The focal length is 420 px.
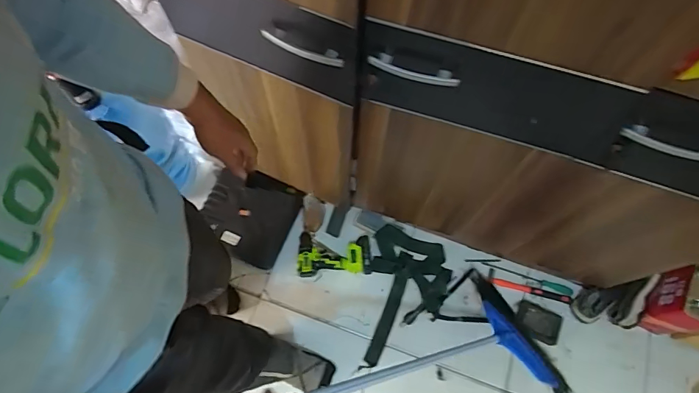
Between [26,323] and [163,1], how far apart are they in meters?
0.660

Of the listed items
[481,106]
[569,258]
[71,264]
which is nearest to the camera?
[71,264]

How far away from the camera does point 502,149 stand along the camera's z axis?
0.870m

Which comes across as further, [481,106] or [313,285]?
[313,285]

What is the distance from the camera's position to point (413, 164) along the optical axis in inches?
40.64

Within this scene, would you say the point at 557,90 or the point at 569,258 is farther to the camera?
the point at 569,258

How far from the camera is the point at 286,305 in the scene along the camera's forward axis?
51.99 inches

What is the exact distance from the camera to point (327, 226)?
56.06 inches

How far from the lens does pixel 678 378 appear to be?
1.225m

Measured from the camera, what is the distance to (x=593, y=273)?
1181 millimetres

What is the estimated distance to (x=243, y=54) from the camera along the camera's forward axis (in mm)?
790

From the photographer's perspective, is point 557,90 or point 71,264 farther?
point 557,90

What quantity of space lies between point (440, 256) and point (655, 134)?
823 millimetres

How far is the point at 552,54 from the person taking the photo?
67.9cm

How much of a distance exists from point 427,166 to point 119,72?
0.722 meters

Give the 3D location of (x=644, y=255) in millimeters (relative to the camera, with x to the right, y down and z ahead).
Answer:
(698, 139, 992)

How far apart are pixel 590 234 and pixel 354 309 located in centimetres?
69.9

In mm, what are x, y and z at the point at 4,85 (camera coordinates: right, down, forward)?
(-164, -53, 199)

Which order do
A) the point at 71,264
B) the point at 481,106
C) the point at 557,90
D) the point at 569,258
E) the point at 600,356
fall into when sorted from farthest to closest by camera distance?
the point at 600,356
the point at 569,258
the point at 481,106
the point at 557,90
the point at 71,264

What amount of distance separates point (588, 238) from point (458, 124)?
20.19 inches

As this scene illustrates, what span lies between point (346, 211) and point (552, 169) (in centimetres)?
69.9

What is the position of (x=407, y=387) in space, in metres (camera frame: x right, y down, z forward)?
(0.173, 0.564, 1.236)

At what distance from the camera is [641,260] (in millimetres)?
1019
